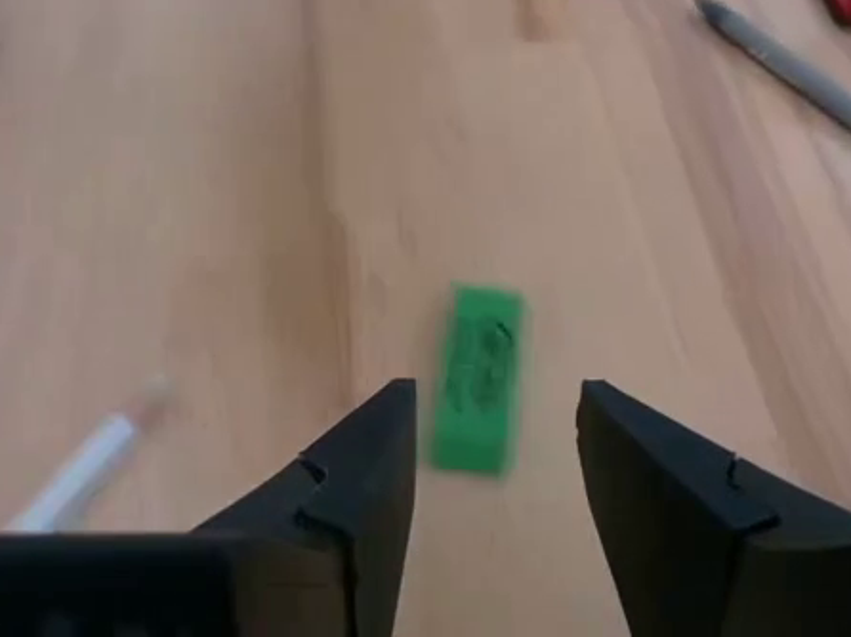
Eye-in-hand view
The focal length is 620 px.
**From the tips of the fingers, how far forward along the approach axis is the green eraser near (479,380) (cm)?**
4.3 cm

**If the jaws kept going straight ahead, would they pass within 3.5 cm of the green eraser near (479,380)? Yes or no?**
yes

